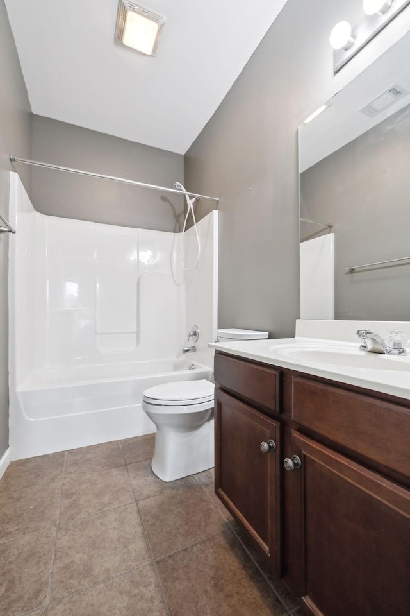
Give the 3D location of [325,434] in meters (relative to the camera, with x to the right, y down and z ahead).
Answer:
(0.29, 0.30, 0.64)

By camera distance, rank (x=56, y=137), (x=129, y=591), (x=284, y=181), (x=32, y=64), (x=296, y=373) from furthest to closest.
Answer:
(x=56, y=137)
(x=32, y=64)
(x=284, y=181)
(x=129, y=591)
(x=296, y=373)

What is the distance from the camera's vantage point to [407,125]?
967 mm

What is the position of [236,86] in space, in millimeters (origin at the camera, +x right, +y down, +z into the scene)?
(239, -1703, 2059)

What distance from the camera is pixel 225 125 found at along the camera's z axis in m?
2.21

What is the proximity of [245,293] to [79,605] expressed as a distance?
1.65 m

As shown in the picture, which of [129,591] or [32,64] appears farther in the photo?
[32,64]

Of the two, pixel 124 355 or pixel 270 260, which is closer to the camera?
pixel 270 260

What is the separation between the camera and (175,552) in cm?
106

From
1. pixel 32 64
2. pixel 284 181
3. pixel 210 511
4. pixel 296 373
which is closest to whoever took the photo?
pixel 296 373

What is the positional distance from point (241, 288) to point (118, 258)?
1424 millimetres

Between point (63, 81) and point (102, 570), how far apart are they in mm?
3047

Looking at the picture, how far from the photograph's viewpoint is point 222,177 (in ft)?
7.34

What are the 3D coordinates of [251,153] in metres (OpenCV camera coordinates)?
(0.32, -1.07, 1.86)

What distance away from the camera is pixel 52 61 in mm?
1934

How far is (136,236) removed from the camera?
9.14 ft

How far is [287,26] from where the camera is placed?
5.11 ft

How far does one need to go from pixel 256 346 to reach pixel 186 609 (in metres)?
0.89

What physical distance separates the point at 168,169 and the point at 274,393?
2928 millimetres

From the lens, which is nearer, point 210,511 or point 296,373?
point 296,373

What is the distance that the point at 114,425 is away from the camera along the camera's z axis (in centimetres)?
199

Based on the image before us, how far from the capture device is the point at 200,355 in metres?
2.43

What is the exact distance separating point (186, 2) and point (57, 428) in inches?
109
